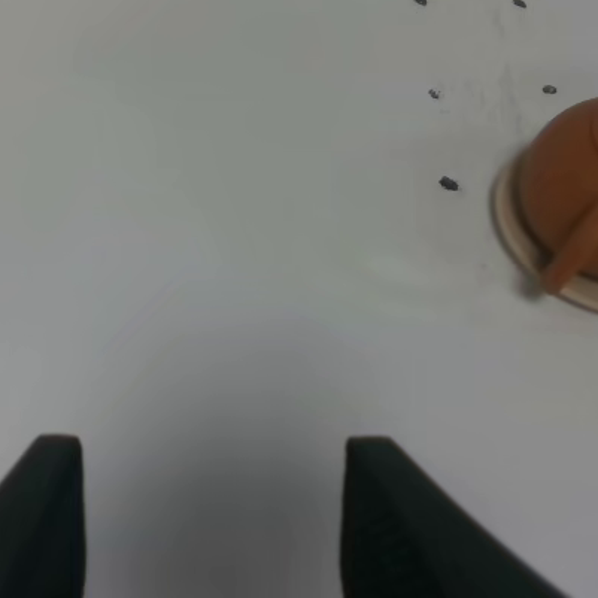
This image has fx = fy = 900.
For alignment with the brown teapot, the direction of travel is right.
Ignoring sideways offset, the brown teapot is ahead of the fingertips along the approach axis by 0.26 meters.
